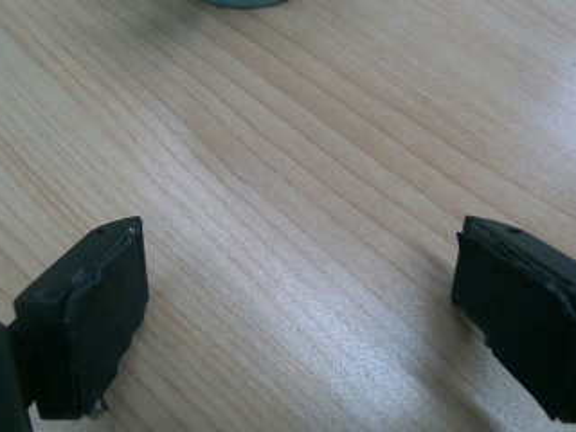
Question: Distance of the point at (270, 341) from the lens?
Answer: Close to 3.8 inches.

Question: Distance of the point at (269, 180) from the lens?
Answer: Close to 4.7 inches.

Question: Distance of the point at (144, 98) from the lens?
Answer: Close to 5.3 inches.

